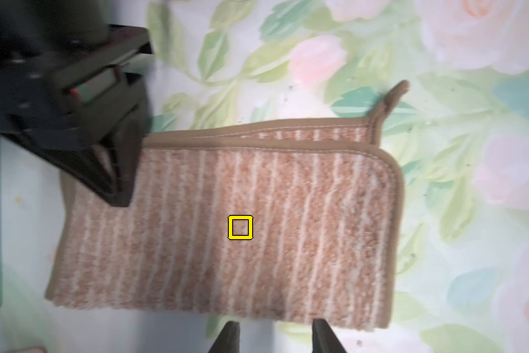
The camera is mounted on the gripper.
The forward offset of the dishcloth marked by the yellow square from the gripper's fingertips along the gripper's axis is 69 millimeters.
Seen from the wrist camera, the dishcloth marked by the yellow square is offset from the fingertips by 27 millimeters to the left.
